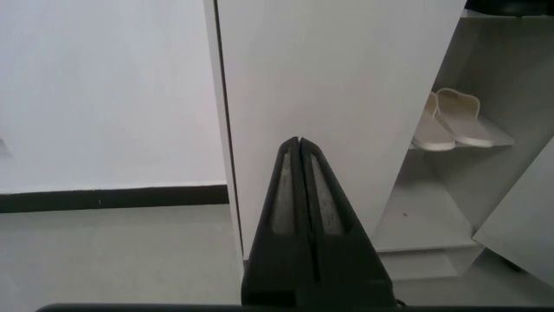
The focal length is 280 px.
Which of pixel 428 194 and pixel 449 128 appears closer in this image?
pixel 449 128

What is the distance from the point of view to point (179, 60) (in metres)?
0.51

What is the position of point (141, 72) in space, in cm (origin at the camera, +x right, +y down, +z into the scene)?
(-24.9, -16.1, 52.0)

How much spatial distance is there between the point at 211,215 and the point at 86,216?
1.035 ft

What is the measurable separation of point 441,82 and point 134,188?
2.431 feet

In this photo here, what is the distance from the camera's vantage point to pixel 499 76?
478mm

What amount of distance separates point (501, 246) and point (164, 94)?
678 mm

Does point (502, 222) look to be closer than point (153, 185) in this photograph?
Yes

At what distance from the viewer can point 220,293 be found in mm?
581

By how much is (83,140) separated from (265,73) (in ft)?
1.74

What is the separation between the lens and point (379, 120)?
318 millimetres

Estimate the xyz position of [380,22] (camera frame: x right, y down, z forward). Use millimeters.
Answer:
(91, -121, 247)

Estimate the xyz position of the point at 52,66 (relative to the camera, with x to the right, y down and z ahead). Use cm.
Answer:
(-40.0, -16.7, 50.1)

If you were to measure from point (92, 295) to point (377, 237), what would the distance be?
584 millimetres

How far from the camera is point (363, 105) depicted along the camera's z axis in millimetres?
301

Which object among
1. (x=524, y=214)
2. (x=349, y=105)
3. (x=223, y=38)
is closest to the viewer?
(x=223, y=38)

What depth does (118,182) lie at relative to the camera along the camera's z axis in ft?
2.24

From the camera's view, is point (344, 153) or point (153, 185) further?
point (153, 185)

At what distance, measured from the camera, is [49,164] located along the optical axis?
63.7cm

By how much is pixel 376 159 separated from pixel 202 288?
454 mm

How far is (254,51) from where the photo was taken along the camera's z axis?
24.8 centimetres

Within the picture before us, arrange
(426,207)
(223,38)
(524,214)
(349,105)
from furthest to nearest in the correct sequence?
(426,207) → (524,214) → (349,105) → (223,38)

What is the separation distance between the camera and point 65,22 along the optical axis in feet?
1.51
